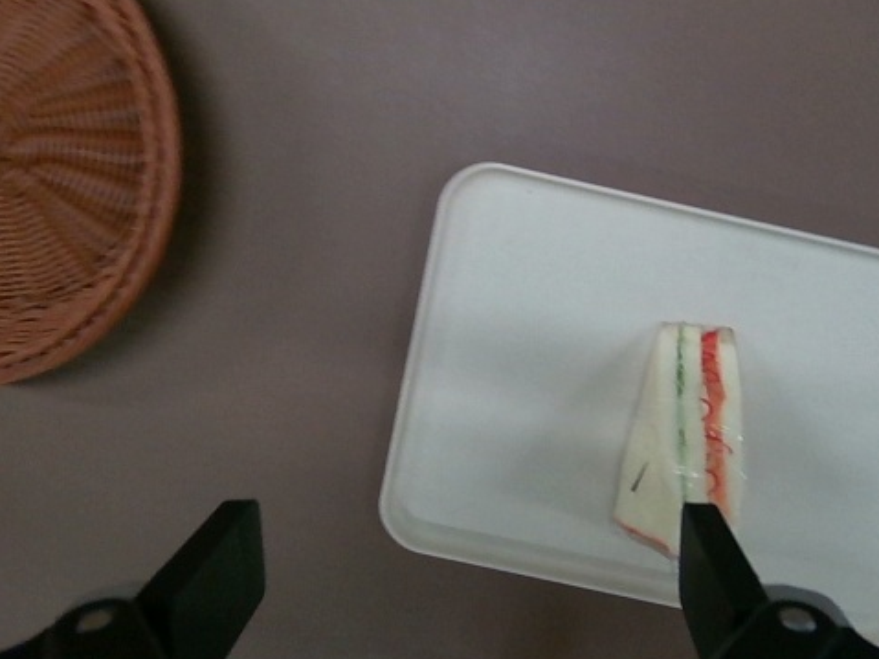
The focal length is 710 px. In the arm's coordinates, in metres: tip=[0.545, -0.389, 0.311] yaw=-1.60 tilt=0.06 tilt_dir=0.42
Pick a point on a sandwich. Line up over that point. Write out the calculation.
Sandwich: pixel (689, 432)
Where the gripper would land: (520, 311)
Offset right in the picture ≈ 0.104 m
Offset up in the picture ≈ -0.074 m
Picture right, in the arm's axes = (cos(yaw), sin(yaw)) = (cos(-1.60), sin(-1.60)) = (-0.029, -1.000)
Picture up, in the arm's axes = (-sin(yaw), cos(yaw)) = (1.000, -0.029)
Move = offset right · picture right + offset up · picture up = 0.104 · (-0.029, -1.000) + (-0.074) · (1.000, -0.029) = (-0.077, -0.102) m
New position = tip + move = (0.545, -0.389) + (-0.077, -0.102) = (0.468, -0.491) m
Length of the move = √((-0.077)² + (-0.102)²) = 0.128 m
Already lined up (within 0.02 m)? 0.128 ≥ 0.02, so no
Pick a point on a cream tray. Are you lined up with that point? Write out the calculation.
Cream tray: pixel (525, 349)
Where the gripper would land: (520, 311)
Offset right in the picture ≈ 0.003 m
Offset up in the picture ≈ -0.026 m
Picture right, in the arm's axes = (cos(yaw), sin(yaw)) = (cos(-1.60), sin(-1.60)) = (-0.029, -1.000)
Picture up, in the arm's axes = (-sin(yaw), cos(yaw)) = (1.000, -0.029)
Move = offset right · picture right + offset up · picture up = 0.003 · (-0.029, -1.000) + (-0.026) · (1.000, -0.029) = (-0.026, -0.002) m
New position = tip + move = (0.545, -0.389) + (-0.026, -0.002) = (0.519, -0.391) m
Length of the move = √((-0.026)² + (-0.002)²) = 0.026 m
Lined up (within 0.02 m)? 0.026 ≥ 0.02, so no
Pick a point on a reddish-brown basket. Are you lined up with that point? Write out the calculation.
Reddish-brown basket: pixel (28, 145)
Where the gripper would land: (520, 311)
Offset right in the picture ≈ -0.305 m
Offset up in the picture ≈ 0.109 m
Picture right, in the arm's axes = (cos(yaw), sin(yaw)) = (cos(-1.60), sin(-1.60)) = (-0.029, -1.000)
Picture up, in the arm's axes = (-sin(yaw), cos(yaw)) = (1.000, -0.029)
Move = offset right · picture right + offset up · picture up = -0.305 · (-0.029, -1.000) + 0.109 · (1.000, -0.029) = (0.118, 0.302) m
New position = tip + move = (0.545, -0.389) + (0.118, 0.302) = (0.663, -0.087) m
Length of the move = √(0.118² + 0.302²) = 0.324 m
Lined up (within 0.02 m)? 0.324 ≥ 0.02, so no
